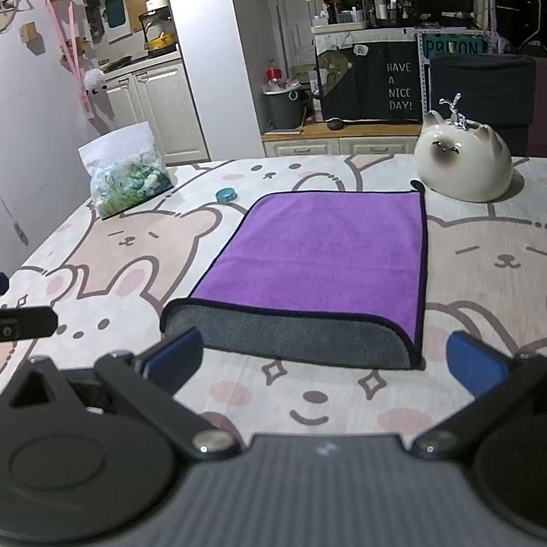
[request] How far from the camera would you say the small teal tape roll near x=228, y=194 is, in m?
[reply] 0.692 m, roughly.
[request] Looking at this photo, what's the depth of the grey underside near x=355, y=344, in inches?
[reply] The camera is 14.4 in from the grey underside near x=355, y=344.
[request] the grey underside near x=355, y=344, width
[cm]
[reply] 4.8 cm
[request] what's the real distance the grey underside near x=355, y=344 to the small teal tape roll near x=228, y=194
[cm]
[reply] My estimate is 43.4 cm.
